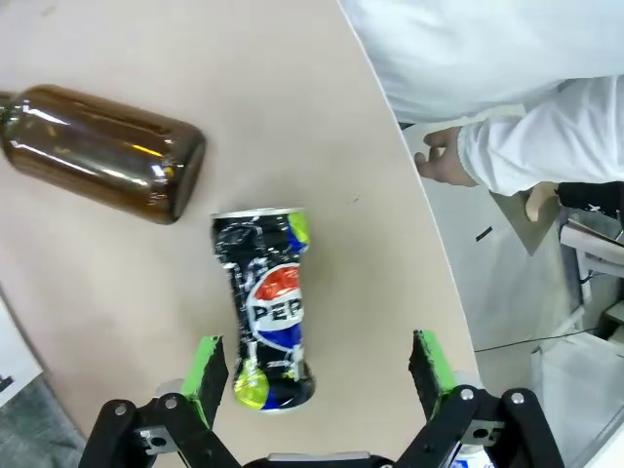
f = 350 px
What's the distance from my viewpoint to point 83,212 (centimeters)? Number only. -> 19.2
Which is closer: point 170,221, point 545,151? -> point 170,221
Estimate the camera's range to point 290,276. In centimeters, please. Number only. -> 17.6
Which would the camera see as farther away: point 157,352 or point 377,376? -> point 377,376
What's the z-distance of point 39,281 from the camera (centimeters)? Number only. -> 18.9
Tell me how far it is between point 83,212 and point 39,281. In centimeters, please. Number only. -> 6.1
